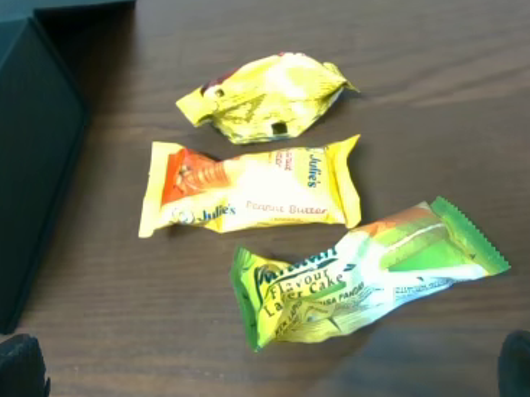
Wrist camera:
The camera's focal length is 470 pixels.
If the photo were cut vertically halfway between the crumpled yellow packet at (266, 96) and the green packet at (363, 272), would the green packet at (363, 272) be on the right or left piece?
Right.
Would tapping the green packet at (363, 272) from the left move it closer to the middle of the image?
No.
